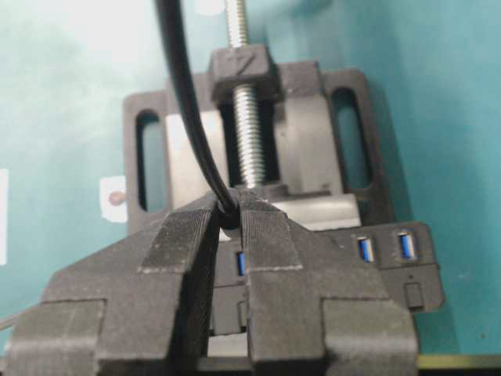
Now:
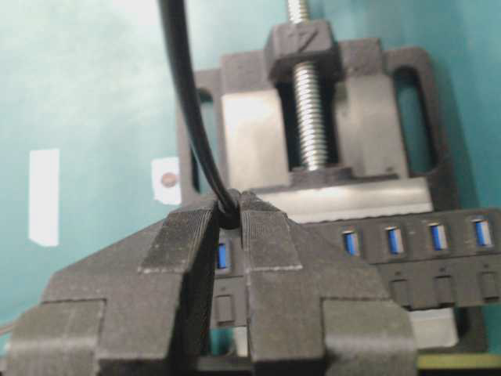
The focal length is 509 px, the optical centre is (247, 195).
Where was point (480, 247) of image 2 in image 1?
[405, 260]
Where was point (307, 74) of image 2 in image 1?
[245, 96]
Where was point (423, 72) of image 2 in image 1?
[360, 93]
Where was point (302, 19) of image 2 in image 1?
[241, 43]
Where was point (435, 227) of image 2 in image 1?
[363, 241]
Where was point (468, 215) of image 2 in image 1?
[393, 229]
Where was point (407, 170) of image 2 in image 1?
[341, 187]
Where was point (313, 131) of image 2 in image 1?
[251, 150]
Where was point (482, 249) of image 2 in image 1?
[407, 261]
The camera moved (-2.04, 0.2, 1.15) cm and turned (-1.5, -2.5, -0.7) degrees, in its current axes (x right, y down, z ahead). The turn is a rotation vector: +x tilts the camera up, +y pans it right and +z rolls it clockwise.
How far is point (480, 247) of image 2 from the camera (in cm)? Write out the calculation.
In image 1: (405, 260)
Lens distortion: small
Corrected for the turn = (405, 260) rotated by (1.5, 2.5, 0.7) degrees = (428, 249)
Parallax in x = 428 - 480 = -52 px
Pixels from centre = 428 - 247 = 181 px
Depth = (focal length * move right - pixels from centre * move ahead) / parallax = (509 * (-2.04) - 181 * 1.15) / (-52) = (-1038.36 - 208.15) / (-52) = -1246.51 / (-52) = 24.0 cm
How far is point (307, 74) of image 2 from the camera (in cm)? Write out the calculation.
In image 1: (245, 96)
Lens distortion: small
Corrected for the turn = (245, 96) rotated by (1.5, 2.5, 0.7) degrees = (269, 82)
Parallax in x = 269 - 307 = -38 px
Pixels from centre = 269 - 247 = 22 px
Depth = (focal length * move right - pixels from centre * move ahead) / parallax = (509 * (-2.04) - 22 * 1.15) / (-38) = (-1038.36 - 25.3) / (-38) = -1063.66 / (-38) = 28.0 cm
